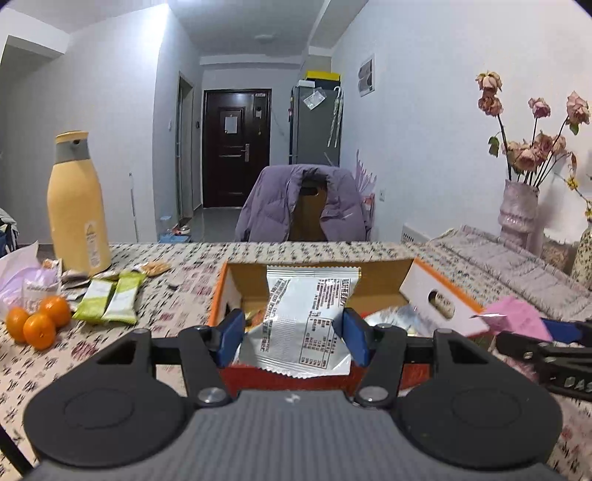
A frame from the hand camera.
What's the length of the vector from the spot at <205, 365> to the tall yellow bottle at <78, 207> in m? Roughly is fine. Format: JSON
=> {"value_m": 0.55}
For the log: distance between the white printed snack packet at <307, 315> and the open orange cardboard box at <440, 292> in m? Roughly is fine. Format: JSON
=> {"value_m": 0.32}
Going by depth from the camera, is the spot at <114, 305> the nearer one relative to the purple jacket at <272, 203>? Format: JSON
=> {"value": true}
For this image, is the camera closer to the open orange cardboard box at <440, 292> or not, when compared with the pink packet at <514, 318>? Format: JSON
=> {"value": false}
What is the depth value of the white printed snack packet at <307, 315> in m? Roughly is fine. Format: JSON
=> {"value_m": 0.14}
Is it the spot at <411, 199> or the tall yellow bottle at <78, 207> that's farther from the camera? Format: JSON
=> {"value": "spot at <411, 199>"}
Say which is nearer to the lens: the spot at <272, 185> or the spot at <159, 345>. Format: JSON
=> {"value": "spot at <159, 345>"}
